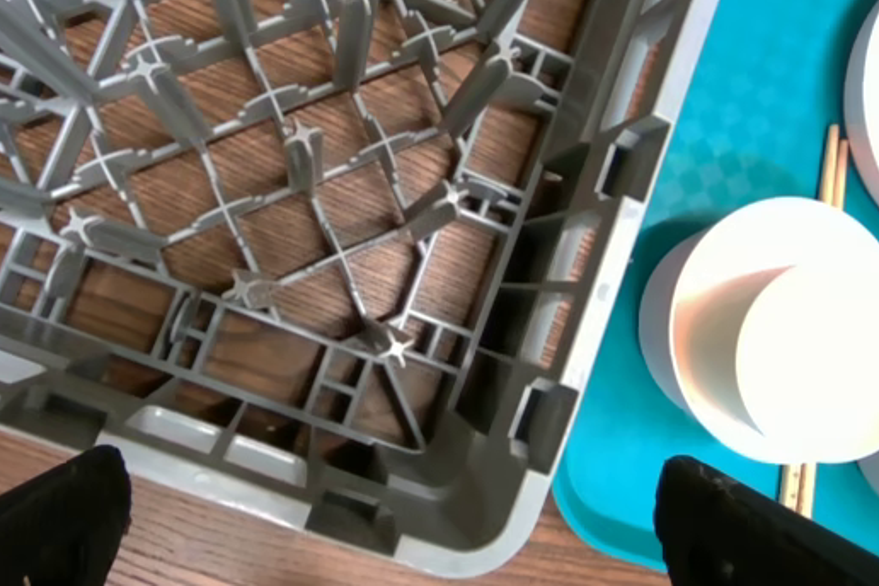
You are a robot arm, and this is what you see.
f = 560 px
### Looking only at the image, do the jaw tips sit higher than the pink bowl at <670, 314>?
no

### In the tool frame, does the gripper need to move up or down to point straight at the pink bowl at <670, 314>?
down

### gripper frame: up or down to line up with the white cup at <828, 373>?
down

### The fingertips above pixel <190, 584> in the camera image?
yes

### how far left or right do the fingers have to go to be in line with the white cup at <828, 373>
right: 16.2 centimetres

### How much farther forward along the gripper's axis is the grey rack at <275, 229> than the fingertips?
~17.7 centimetres

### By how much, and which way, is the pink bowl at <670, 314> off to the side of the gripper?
right: 12.0 centimetres

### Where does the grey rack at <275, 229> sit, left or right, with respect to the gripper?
left

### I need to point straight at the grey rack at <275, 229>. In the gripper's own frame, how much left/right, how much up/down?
left: 5.7 centimetres, down: 2.2 centimetres

